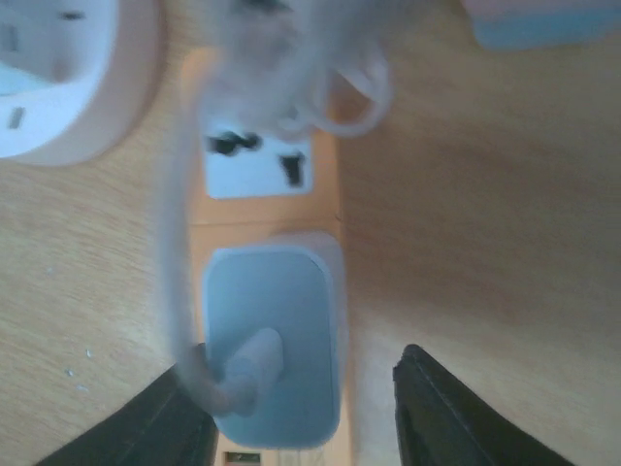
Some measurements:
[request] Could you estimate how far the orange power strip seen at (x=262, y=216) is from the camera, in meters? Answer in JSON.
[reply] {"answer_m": 0.118}
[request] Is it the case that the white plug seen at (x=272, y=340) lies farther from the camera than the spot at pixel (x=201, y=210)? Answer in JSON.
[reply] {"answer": false}
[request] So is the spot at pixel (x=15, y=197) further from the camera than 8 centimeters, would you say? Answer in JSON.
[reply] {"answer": true}
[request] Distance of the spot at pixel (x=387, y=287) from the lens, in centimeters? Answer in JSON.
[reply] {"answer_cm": 14.3}
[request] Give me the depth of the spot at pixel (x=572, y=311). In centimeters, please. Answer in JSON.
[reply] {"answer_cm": 13.3}
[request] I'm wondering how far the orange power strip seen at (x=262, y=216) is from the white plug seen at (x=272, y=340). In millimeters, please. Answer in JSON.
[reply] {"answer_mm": 50}
